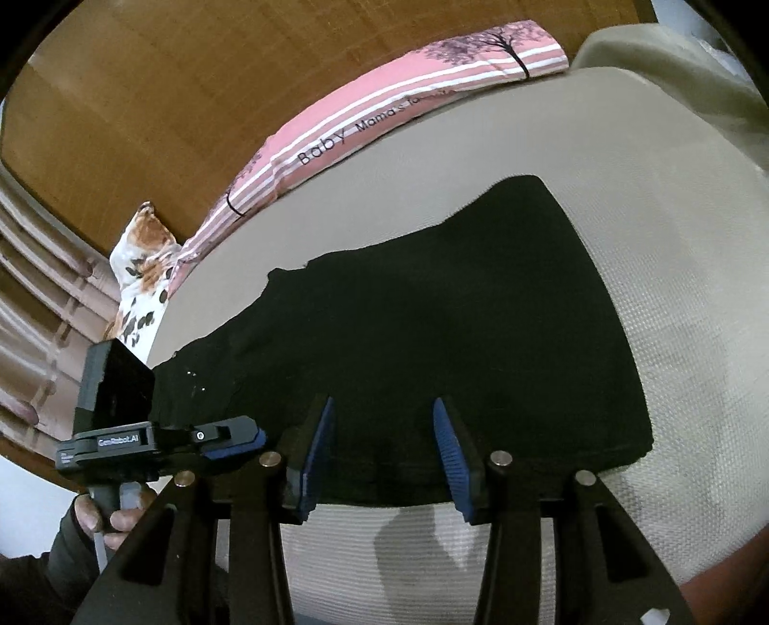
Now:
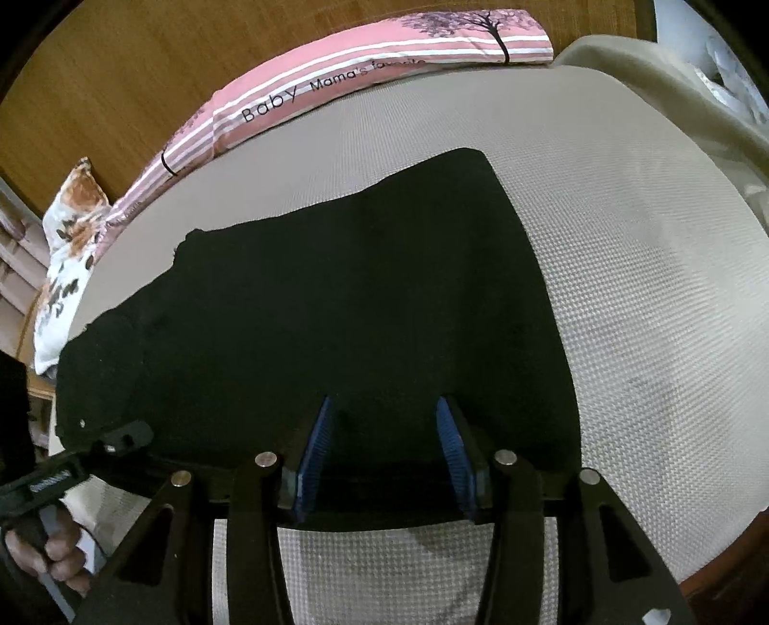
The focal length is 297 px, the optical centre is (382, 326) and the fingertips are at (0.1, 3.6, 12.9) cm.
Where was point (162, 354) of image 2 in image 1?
[254, 374]
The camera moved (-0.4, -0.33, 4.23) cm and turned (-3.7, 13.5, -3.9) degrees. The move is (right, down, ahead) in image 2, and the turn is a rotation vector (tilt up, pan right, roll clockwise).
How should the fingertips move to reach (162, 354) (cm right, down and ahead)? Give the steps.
Same point in image 1: (254, 374)
Lens distortion: too large to triangulate
Depth ≈ 18.7 cm
Right of the camera ≈ -17.5 cm
Down from the camera ≈ 2.2 cm
Offset = (right, down, depth) - fingertips = (-17.5, 2.2, 18.7) - (0.1, 3.6, 12.9) = (-17.6, -1.4, 5.8) cm
Would the fingertips close on that exact spot? no
